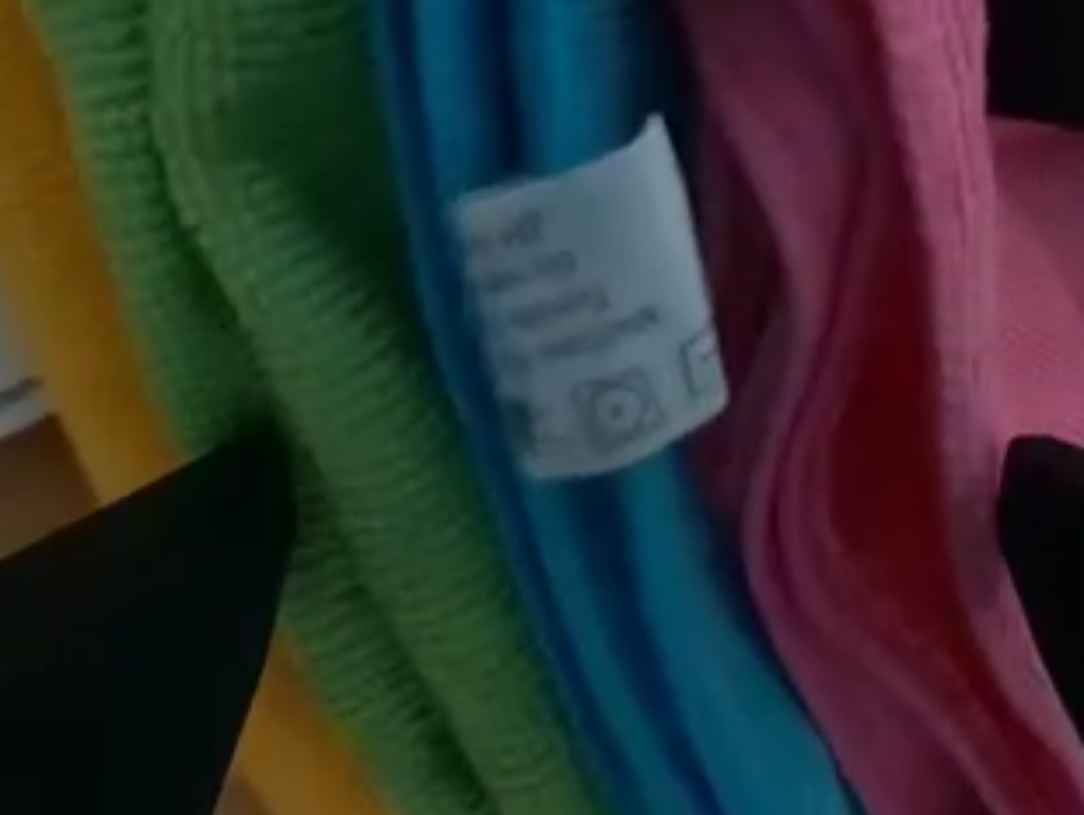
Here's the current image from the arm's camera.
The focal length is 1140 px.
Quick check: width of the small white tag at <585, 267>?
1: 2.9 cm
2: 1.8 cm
2
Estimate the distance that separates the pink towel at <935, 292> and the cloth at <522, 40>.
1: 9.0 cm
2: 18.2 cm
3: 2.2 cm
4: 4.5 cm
4
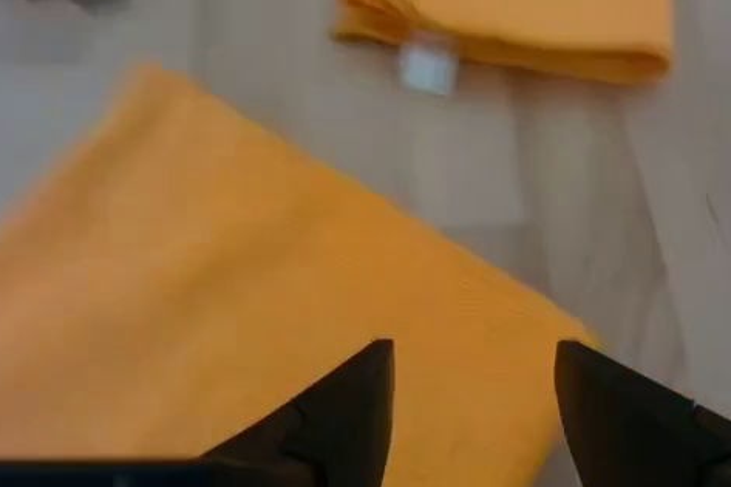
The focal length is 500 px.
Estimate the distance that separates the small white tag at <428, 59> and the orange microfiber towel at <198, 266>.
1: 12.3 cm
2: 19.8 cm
1
